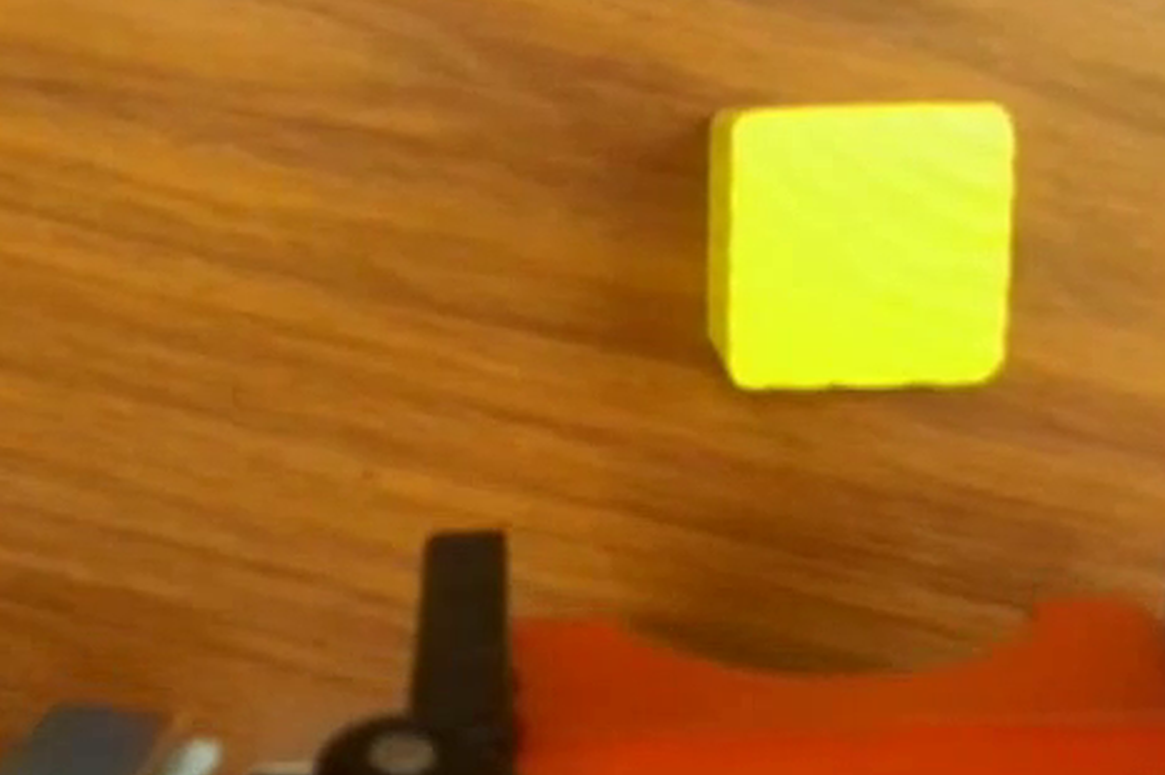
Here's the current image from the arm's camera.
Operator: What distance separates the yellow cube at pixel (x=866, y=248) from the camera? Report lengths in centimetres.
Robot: about 19.3 cm
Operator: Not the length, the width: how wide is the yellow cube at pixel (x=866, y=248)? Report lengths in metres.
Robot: about 0.032 m
